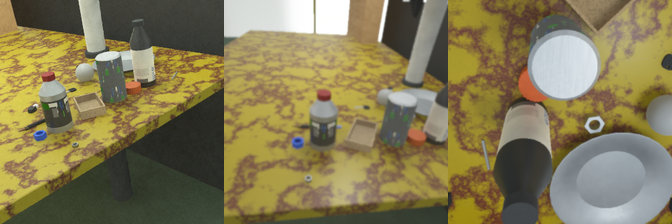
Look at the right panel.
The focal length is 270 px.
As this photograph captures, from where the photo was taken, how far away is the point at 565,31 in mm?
223

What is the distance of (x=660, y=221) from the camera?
1.662 ft

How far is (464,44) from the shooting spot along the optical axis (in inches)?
13.27

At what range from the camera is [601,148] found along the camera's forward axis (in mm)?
413

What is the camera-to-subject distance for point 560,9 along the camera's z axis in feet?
1.072

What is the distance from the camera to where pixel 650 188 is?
458 mm

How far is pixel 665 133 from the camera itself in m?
0.361

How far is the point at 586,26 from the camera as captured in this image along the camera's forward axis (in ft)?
1.109
